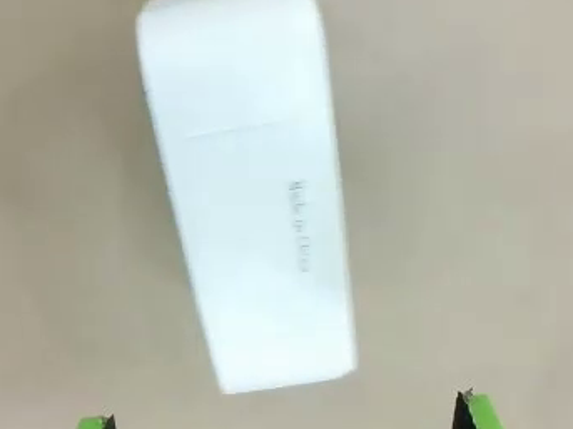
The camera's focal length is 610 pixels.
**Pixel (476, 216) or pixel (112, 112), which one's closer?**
pixel (112, 112)

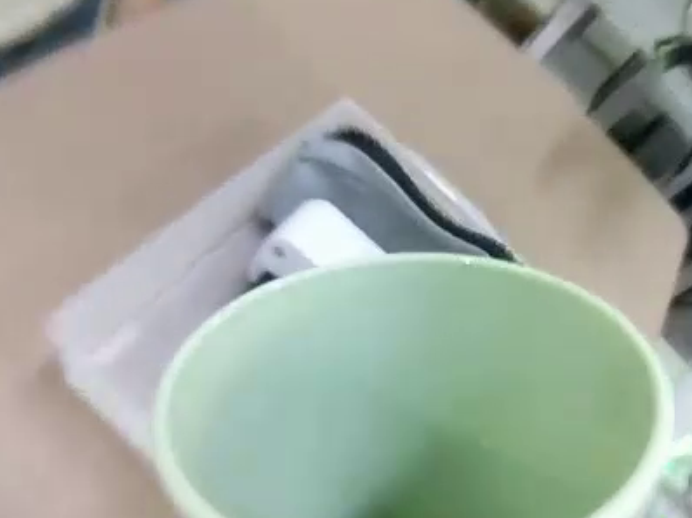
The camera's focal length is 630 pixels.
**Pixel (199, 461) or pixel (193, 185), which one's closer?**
pixel (199, 461)

